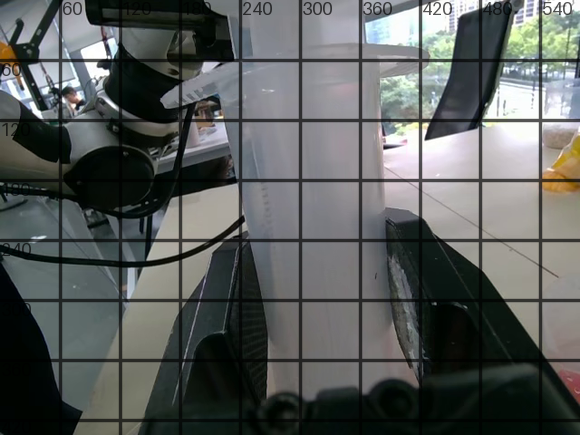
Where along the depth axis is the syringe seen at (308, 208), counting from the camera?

7.5 cm

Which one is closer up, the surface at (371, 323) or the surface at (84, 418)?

The surface at (371, 323)

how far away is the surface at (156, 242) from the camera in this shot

51.6 cm

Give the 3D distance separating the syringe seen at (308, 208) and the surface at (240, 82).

2.9 cm

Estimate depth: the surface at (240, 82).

7.2 cm

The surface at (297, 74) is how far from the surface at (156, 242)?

49.0 cm

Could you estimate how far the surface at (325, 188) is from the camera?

7.4 cm

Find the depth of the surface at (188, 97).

8.0 cm

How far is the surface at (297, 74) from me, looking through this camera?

6.8 cm

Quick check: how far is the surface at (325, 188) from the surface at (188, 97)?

3.7 cm

